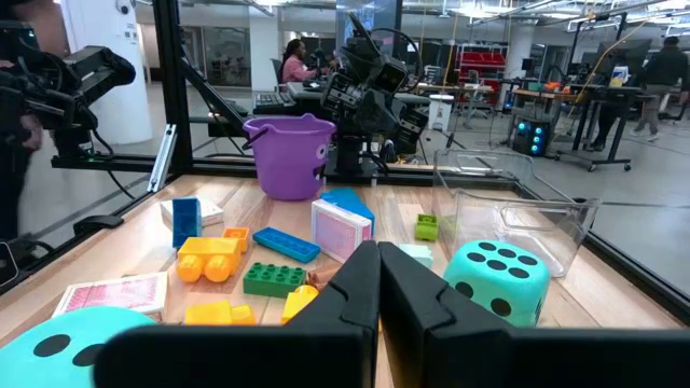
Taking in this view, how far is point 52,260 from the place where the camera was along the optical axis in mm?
428

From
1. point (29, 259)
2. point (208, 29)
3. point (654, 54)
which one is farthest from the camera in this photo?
point (208, 29)

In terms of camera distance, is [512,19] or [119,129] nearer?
[119,129]

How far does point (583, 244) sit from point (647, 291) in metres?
0.124

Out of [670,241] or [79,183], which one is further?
[79,183]

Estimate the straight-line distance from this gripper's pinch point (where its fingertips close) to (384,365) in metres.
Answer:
0.234

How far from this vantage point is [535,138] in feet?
15.254

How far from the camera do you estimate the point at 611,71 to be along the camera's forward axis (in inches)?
153.71

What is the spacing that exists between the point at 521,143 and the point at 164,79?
5007 mm

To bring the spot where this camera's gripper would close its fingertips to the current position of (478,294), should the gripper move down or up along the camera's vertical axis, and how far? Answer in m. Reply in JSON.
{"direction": "down", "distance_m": 0.068}

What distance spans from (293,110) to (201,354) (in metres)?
1.213

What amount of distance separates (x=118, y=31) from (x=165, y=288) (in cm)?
449.8

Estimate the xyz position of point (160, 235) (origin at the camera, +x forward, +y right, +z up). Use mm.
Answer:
(499, -265, -56)

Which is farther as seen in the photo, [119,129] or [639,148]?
[639,148]

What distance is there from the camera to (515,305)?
0.290 metres

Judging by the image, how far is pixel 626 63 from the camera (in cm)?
381.7

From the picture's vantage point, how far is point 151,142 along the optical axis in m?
4.207

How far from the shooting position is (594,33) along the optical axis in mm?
4489

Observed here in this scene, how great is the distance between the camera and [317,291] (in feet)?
1.161

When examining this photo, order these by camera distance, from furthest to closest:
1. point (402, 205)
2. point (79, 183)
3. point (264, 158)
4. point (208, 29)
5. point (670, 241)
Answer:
point (208, 29) → point (79, 183) → point (670, 241) → point (402, 205) → point (264, 158)

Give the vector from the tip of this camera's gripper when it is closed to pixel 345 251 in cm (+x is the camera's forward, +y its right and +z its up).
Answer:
(33.7, -1.0, -5.2)

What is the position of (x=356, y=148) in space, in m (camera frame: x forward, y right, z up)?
(0.744, 0.023, 0.102)

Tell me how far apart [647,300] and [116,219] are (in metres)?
0.718

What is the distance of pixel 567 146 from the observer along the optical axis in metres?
4.675

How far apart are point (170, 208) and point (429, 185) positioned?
0.513 meters

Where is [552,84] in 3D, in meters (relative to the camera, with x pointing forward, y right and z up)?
(4.656, 2.774, 1.498)

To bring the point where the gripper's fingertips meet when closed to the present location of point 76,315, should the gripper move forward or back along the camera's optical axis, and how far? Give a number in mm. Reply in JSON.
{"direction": "forward", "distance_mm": 119}
